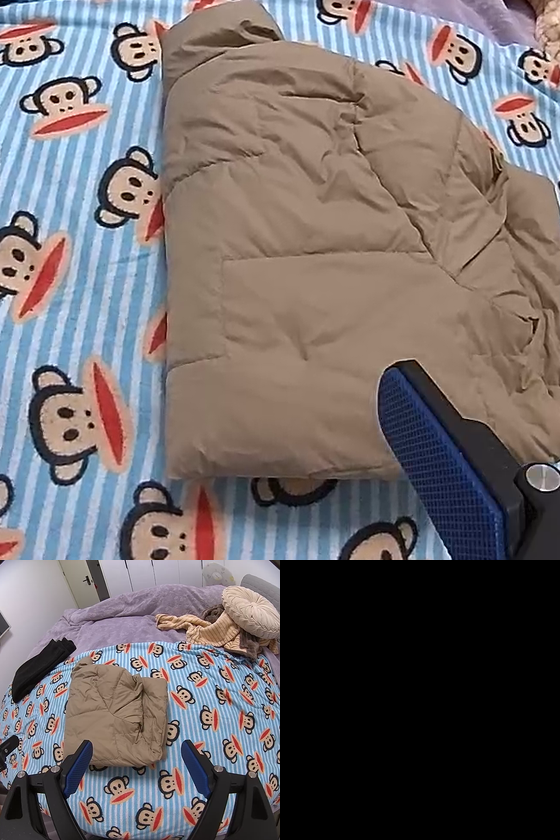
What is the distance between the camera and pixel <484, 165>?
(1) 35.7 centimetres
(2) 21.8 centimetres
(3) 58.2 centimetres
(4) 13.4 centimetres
1
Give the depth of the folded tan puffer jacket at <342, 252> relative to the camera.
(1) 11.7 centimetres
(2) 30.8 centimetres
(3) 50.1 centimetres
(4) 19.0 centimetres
2
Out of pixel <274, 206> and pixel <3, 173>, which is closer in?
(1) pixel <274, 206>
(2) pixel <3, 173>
1
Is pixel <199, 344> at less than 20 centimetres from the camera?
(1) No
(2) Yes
1
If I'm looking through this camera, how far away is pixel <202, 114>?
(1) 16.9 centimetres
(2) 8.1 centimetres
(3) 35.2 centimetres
3
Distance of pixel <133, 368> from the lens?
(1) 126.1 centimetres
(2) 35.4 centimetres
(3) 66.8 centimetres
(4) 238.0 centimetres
2
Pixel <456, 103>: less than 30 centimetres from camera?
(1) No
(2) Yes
1
